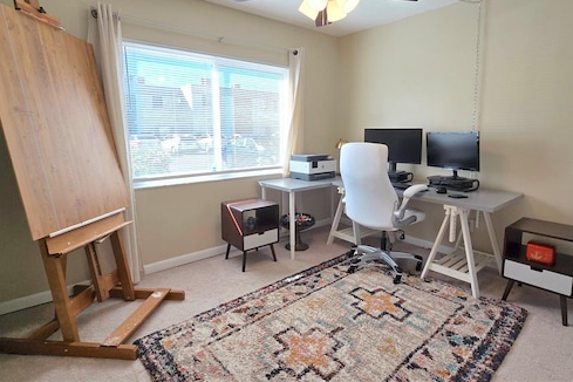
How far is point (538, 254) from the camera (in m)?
2.076
